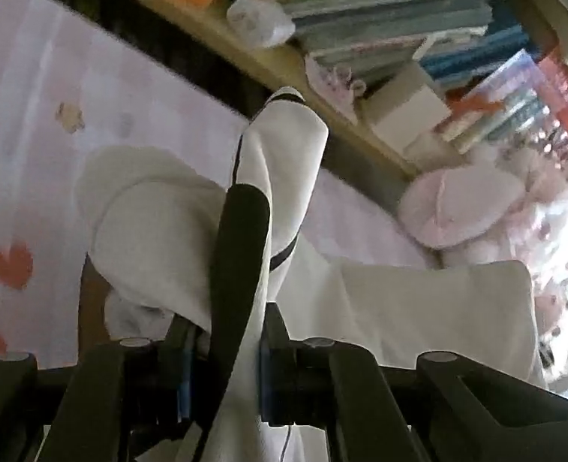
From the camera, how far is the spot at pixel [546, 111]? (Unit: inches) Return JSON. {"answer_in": 23.2}
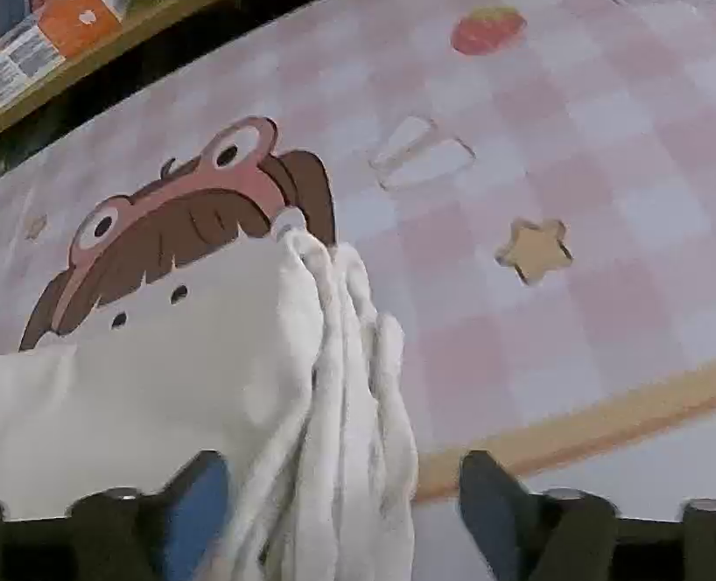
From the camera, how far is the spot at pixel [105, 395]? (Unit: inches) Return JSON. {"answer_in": 7.7}
